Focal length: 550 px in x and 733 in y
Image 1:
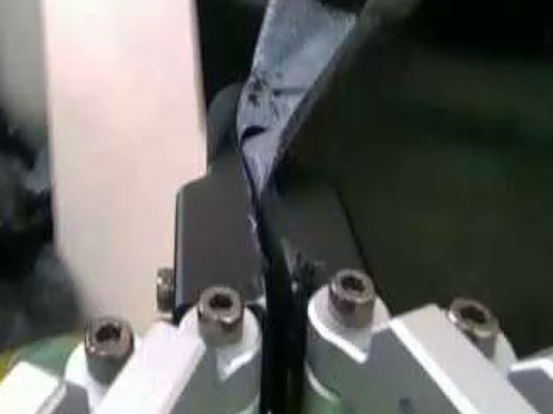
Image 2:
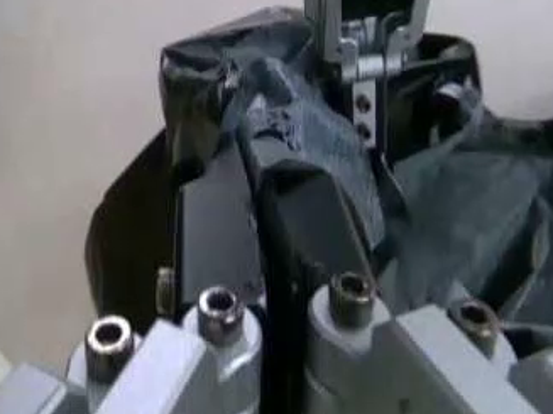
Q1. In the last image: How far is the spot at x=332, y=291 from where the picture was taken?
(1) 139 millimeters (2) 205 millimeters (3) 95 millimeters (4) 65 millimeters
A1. (3) 95 millimeters

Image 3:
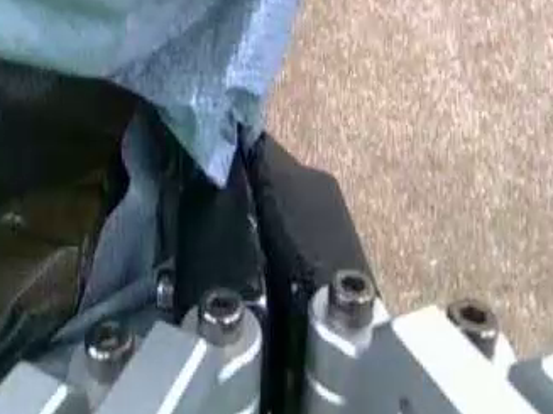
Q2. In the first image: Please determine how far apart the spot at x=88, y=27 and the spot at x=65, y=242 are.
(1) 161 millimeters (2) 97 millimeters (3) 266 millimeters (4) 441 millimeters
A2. (3) 266 millimeters

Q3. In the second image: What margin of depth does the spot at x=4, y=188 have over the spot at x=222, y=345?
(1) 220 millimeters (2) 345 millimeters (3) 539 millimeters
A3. (3) 539 millimeters

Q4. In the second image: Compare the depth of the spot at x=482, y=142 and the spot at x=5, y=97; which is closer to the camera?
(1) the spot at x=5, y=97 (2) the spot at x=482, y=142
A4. (2) the spot at x=482, y=142

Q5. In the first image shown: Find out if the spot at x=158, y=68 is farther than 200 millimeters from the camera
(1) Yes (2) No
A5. (1) Yes

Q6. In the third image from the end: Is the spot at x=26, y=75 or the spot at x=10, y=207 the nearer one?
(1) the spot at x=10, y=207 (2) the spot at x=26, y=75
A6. (1) the spot at x=10, y=207

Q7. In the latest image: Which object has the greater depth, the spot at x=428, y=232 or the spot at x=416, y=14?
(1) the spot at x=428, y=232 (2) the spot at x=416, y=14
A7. (2) the spot at x=416, y=14

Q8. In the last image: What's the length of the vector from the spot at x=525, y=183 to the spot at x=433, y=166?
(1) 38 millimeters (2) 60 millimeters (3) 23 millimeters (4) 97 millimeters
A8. (2) 60 millimeters

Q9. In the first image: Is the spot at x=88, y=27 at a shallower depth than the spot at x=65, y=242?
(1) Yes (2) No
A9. (1) Yes

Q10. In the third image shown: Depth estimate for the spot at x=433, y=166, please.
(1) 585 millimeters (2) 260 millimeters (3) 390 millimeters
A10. (3) 390 millimeters

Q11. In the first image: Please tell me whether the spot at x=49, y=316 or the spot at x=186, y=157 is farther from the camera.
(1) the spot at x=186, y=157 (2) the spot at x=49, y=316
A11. (2) the spot at x=49, y=316

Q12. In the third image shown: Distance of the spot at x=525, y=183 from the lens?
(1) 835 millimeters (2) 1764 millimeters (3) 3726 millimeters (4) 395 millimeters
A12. (4) 395 millimeters

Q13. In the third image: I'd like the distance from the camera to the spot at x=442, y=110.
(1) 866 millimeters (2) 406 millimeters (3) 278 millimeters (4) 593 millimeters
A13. (2) 406 millimeters

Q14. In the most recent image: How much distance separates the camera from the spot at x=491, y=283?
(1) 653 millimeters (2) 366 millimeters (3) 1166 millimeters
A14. (2) 366 millimeters

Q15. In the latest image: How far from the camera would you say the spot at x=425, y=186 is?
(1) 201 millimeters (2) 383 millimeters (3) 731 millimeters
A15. (2) 383 millimeters

